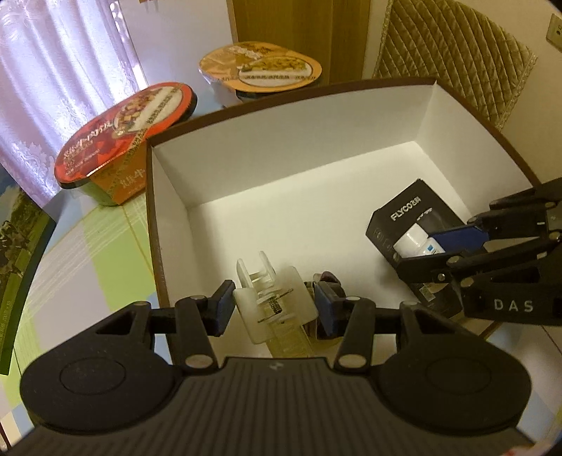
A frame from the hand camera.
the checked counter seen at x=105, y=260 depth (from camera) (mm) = 265
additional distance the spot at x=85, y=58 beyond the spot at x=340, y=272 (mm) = 420
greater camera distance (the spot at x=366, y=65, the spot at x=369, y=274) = spot at x=366, y=65
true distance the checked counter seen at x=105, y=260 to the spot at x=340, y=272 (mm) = 267
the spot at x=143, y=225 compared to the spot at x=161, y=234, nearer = spot at x=161, y=234
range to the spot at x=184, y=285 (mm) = 177
